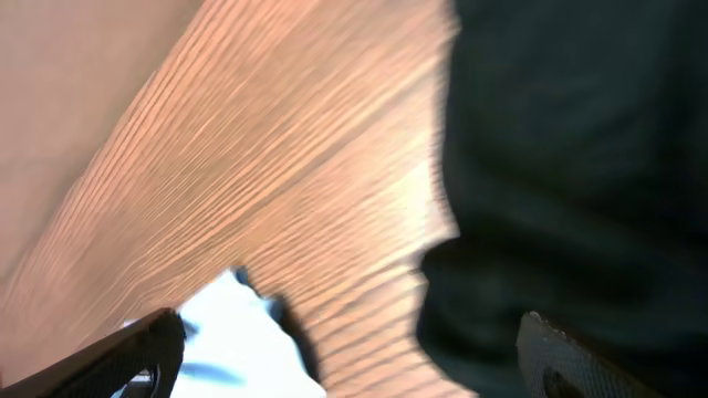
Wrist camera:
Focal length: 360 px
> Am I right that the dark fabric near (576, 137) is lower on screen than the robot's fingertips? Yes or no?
no
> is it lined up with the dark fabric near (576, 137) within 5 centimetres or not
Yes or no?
no
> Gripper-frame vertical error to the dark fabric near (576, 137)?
up by 3.0 centimetres
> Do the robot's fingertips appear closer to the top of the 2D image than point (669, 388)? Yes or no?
yes
